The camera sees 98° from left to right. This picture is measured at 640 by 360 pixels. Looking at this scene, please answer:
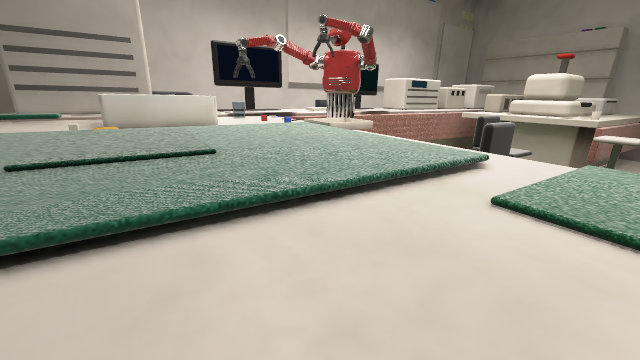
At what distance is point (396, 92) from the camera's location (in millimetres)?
4256

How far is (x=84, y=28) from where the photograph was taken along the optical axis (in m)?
2.128

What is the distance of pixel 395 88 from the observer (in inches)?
167.76

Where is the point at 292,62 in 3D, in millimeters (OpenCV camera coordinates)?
(-451, -1927, 4559)

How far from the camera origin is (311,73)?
15.721 ft

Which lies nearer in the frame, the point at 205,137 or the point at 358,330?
the point at 358,330

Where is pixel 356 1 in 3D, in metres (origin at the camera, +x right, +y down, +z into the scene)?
(0.643, -3.147, 4.900)

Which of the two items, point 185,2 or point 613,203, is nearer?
point 613,203

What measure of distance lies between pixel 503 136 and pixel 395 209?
219.5 centimetres

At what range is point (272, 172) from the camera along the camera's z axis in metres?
0.611

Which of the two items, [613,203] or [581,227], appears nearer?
[581,227]

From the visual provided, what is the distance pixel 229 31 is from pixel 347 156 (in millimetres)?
4078

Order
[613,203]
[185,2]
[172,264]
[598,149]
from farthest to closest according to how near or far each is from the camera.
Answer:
[185,2] > [598,149] > [613,203] > [172,264]

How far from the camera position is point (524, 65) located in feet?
19.004

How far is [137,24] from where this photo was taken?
7.512 feet

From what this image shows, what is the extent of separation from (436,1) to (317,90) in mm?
3556

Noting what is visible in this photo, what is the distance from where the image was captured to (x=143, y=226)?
388mm

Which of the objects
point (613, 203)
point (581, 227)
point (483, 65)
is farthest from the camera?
point (483, 65)

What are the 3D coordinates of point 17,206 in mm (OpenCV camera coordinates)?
(-442, 39, 406)

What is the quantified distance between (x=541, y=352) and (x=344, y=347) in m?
0.163

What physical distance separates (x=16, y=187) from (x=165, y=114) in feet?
4.138

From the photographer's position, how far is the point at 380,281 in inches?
12.34

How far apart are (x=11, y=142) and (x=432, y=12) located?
6.996 metres
